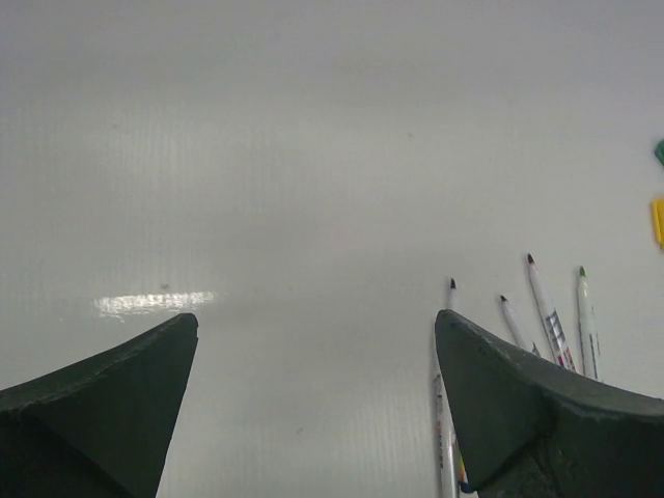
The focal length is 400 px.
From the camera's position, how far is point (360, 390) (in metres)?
0.252

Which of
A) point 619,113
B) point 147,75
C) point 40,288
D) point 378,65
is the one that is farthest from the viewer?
point 619,113

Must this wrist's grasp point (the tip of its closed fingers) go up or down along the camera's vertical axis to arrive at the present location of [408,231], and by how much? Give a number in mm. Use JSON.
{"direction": "up", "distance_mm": 39}

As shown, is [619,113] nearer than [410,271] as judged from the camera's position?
No

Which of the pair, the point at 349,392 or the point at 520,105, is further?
the point at 520,105

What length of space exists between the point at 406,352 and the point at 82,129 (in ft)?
0.791

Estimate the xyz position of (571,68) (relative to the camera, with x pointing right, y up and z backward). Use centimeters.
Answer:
(17.8, 13.9, -30.3)

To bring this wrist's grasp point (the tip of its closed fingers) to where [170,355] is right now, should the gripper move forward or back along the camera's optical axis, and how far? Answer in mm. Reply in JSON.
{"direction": "back", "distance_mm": 24}

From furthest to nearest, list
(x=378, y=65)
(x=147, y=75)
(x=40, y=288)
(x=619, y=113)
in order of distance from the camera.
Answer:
(x=619, y=113)
(x=378, y=65)
(x=147, y=75)
(x=40, y=288)

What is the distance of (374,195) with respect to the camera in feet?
0.872

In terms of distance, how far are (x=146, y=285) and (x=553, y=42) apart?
0.336 meters

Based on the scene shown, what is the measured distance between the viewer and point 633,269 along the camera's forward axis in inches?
11.65

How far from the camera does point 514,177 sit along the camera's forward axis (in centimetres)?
28.5

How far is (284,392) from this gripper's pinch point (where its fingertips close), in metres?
0.115

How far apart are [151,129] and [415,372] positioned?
0.225 metres

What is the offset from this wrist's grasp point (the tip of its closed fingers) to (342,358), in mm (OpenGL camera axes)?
(12, -41, -104)

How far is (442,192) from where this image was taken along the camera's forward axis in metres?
0.275

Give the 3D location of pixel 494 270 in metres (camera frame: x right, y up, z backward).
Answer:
(0.107, -0.012, -0.276)

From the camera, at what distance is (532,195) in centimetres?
28.7

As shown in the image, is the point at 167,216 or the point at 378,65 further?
the point at 378,65

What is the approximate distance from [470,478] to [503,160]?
9.07 inches

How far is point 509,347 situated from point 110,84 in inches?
10.37

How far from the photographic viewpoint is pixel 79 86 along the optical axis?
0.790 ft

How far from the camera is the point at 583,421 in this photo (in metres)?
0.061

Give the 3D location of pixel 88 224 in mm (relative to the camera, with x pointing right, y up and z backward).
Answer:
(-146, 16, -234)

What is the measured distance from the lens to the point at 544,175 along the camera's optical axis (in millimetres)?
290

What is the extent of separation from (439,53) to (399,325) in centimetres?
19.3
